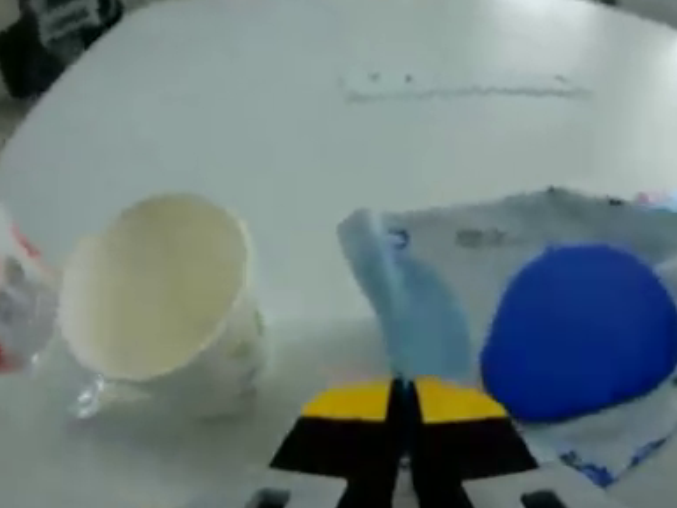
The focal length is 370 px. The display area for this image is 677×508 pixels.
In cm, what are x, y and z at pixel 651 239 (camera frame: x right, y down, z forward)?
(15.4, -0.4, 13.8)

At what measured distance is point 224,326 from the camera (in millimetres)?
101

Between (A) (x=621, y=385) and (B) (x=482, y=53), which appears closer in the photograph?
(A) (x=621, y=385)

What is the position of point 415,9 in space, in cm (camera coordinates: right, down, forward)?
(11.1, -39.3, 50.1)

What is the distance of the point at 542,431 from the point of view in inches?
4.44

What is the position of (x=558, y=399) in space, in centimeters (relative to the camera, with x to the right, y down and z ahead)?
(7.8, 5.6, 11.3)

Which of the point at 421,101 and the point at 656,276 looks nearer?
the point at 656,276

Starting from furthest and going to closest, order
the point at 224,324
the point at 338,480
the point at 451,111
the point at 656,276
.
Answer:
1. the point at 451,111
2. the point at 656,276
3. the point at 224,324
4. the point at 338,480

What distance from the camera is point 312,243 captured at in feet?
0.70

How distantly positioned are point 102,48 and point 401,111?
58.6 centimetres

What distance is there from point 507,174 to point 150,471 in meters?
0.28

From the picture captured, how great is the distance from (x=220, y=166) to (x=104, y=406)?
182 millimetres

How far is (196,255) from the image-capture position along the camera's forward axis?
12.0 centimetres

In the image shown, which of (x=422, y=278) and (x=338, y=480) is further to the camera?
(x=422, y=278)

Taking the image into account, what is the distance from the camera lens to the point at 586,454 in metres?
0.11

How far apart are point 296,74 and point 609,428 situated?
382 mm

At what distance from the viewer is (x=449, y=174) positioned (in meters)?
0.25

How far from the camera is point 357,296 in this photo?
0.19m

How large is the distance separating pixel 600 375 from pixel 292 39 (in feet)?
1.54

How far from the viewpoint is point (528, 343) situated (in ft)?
0.40

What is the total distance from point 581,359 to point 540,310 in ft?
0.09

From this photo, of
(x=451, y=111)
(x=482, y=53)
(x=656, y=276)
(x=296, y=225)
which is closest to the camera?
(x=656, y=276)

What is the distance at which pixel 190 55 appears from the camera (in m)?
0.41
